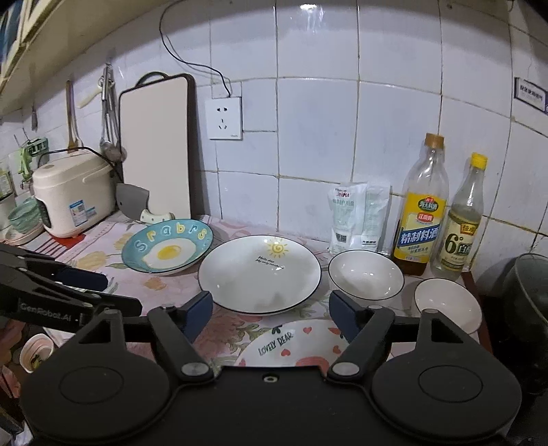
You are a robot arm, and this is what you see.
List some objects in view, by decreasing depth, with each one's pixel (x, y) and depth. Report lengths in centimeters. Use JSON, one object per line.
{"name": "cleaver knife", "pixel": [132, 200], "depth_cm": 64.5}
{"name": "metal ladle", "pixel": [115, 133], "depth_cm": 60.7}
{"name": "white cutting board", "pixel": [153, 129], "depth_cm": 54.3}
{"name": "white rice cooker", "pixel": [74, 193], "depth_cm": 53.0}
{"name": "blue plate", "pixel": [171, 247], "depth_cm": 52.1}
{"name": "white plastic pouch", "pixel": [347, 201], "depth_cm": 45.2}
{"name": "white plate", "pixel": [259, 274], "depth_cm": 44.8}
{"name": "white plastic pouch", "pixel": [377, 198], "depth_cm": 43.5}
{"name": "white bowl", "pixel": [368, 275], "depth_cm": 39.9}
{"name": "cooking wine bottle", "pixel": [452, 250], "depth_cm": 37.7}
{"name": "cooking wine bottle", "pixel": [422, 213], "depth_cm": 37.5}
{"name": "white bowl", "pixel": [449, 297], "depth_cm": 32.3}
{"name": "white plate", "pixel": [319, 342], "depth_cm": 30.8}

